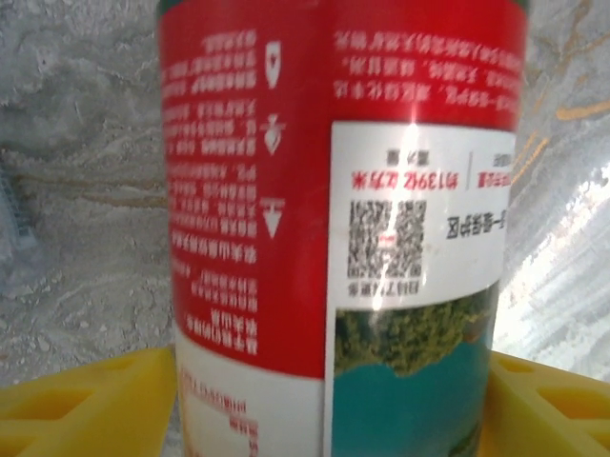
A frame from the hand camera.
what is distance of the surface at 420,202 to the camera 5.1 cm
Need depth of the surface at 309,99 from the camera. 4.7 cm
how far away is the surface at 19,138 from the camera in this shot 11.5 cm
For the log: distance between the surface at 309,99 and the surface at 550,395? 6.9 cm
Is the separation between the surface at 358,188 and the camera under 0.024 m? No
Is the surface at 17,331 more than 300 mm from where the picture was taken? No
